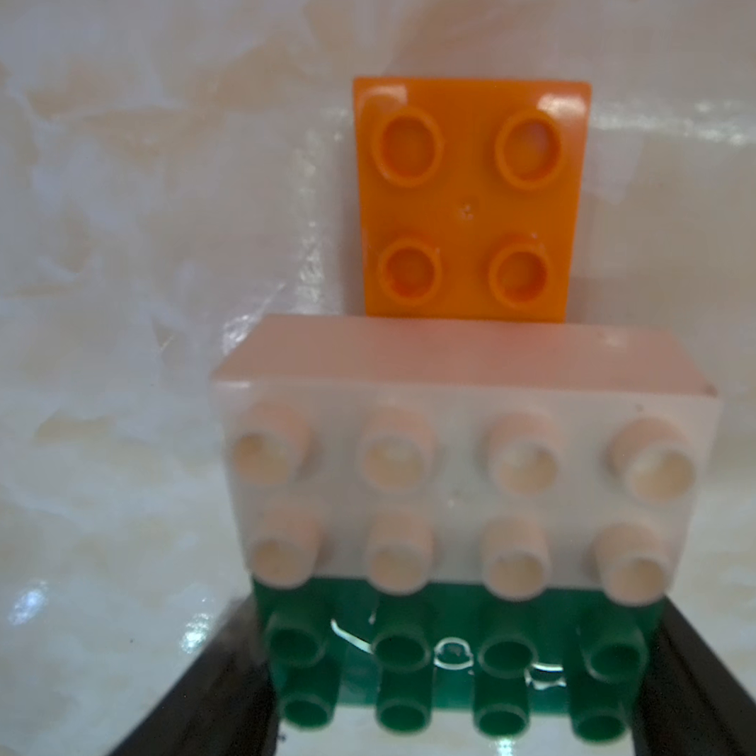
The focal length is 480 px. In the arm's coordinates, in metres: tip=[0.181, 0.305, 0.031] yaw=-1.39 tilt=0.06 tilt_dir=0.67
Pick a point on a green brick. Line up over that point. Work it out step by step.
Green brick: pixel (518, 669)
Going straight down, the gripper lands at: (448, 602)
Gap right in the image ≈ 0.011 m
Gap up in the image ≈ 0.014 m (measured parallel to the ground, though from here the point appears below the landing spot)
Image right, in the arm's axes = (cos(yaw), sin(yaw)) = (cos(-1.39), sin(-1.39)) = (0.180, -0.984)
Image up, in the arm's axes = (-sin(yaw), cos(yaw)) = (0.984, 0.180)
Move = gap right · image right + gap up · image up = 0.011 · (0.180, -0.984) + 0.014 · (0.984, 0.180) = (0.016, -0.008) m
New position = tip + move = (0.181, 0.305) + (0.016, -0.008) = (0.197, 0.297) m
Length of the move = √(0.016² + (-0.008)²) = 0.018 m
Lined up before moving (within 0.02 m)? 0.018 < 0.02, so yes
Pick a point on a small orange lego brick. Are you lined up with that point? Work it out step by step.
Small orange lego brick: pixel (442, 265)
Going straight down, the gripper lands at: (448, 602)
Gap right in the image ≈ -0.001 m
Gap up in the image ≈ 0.064 m
Image right, in the arm's axes = (cos(yaw), sin(yaw)) = (cos(-1.39), sin(-1.39)) = (0.180, -0.984)
Image up, in the arm's axes = (-sin(yaw), cos(yaw)) = (0.984, 0.180)
Move = gap right · image right + gap up · image up = -0.001 · (0.180, -0.984) + 0.064 · (0.984, 0.180) = (0.063, 0.013) m
New position = tip + move = (0.181, 0.305) + (0.063, 0.013) = (0.244, 0.318) m
Length of the move = √(0.063² + 0.013²) = 0.064 m
Lined up (within 0.02 m)? 0.064 ≥ 0.02, so no
